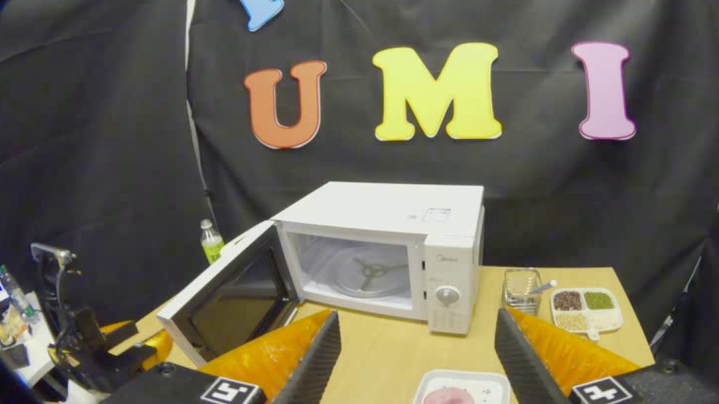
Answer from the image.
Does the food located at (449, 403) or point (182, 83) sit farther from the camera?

point (182, 83)

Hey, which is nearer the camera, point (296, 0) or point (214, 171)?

point (296, 0)

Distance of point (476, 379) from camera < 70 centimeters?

yes

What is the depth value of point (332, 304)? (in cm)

about 68.9 centimeters

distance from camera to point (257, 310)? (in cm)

about 53.6 centimeters

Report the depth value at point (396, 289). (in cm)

about 65.7 centimeters

